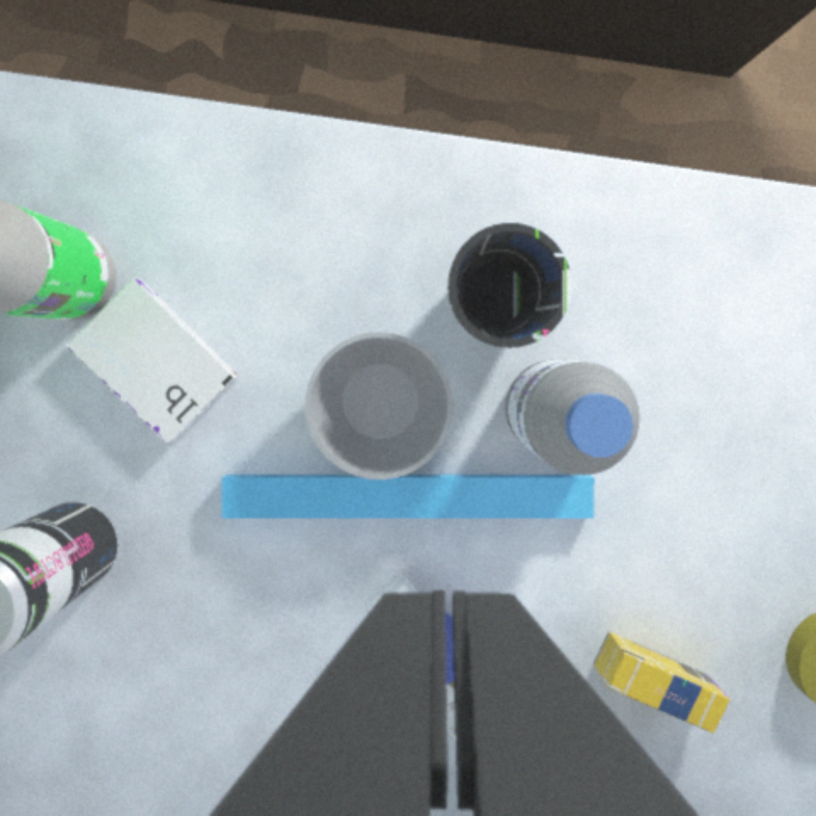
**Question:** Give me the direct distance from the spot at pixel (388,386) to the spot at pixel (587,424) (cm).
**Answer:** 15.4 cm

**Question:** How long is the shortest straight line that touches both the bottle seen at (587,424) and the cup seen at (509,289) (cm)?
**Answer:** 1.7 cm

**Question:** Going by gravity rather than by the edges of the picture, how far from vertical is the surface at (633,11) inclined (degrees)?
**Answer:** 0°

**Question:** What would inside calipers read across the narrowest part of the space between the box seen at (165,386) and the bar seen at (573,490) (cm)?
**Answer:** 3.7 cm

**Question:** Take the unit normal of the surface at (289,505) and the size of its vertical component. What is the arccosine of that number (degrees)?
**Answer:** 0°

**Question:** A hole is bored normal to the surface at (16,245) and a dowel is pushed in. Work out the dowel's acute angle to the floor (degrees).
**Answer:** 24°

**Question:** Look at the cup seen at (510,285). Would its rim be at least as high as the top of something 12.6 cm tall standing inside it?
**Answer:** no

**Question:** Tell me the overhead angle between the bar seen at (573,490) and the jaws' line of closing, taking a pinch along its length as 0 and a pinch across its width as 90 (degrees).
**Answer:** 0°

